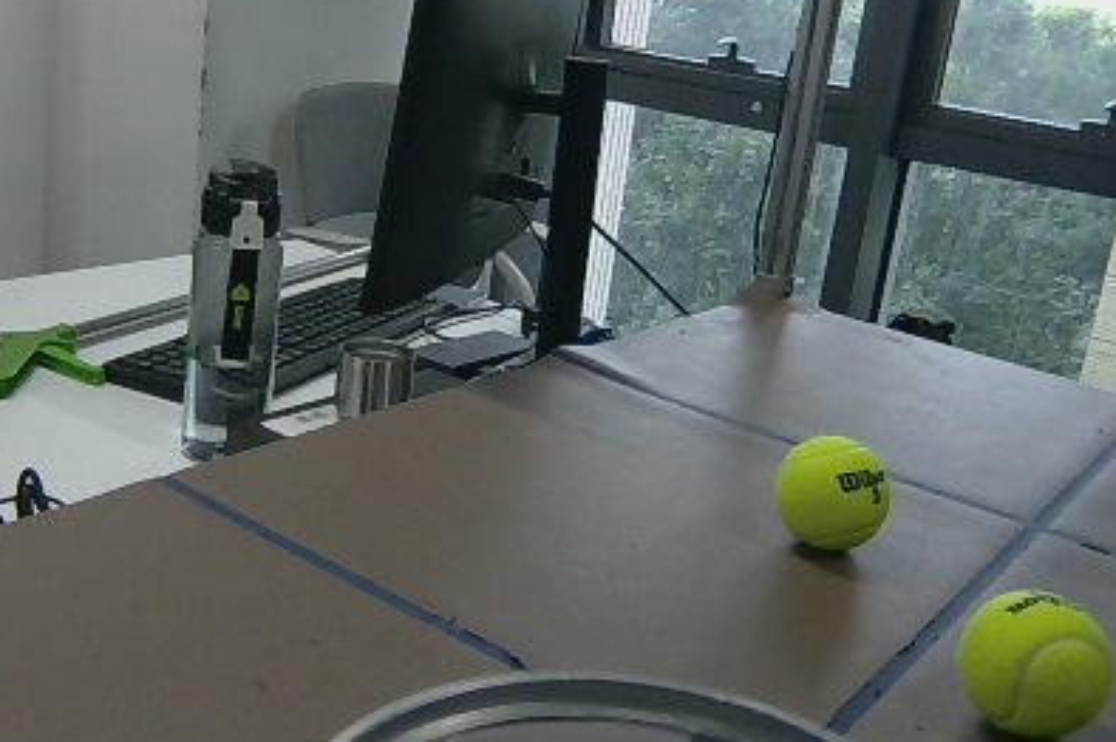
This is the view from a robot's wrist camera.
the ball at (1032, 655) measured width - 6.4 centimetres.
